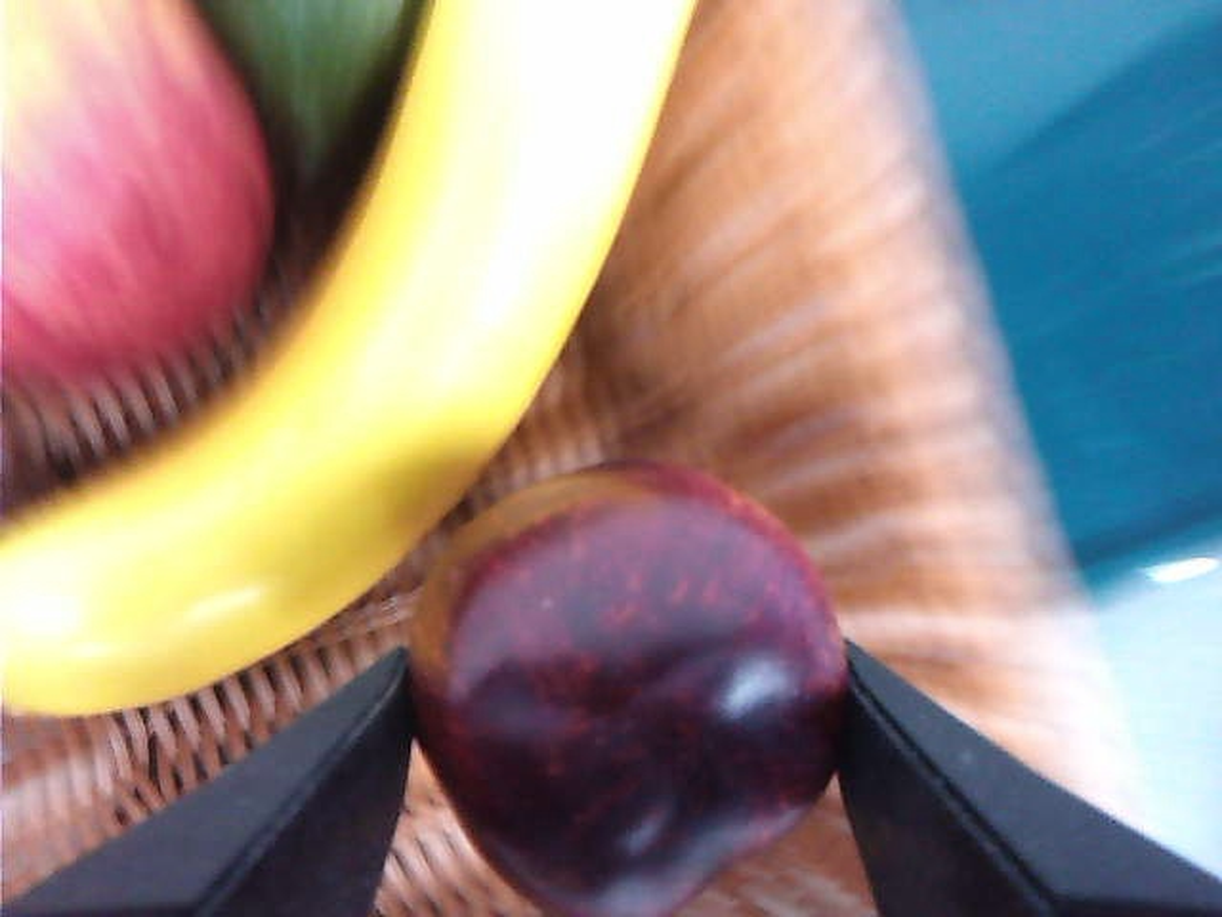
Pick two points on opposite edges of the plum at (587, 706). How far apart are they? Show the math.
Actual size ≈ 5.1 cm
Edges: (446, 797), (808, 565)
Apparent size = √((808 - 446)² + (797 - 565)²) = 430 px
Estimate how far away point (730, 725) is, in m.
0.094
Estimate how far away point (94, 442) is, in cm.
16.9
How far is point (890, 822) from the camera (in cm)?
9.9
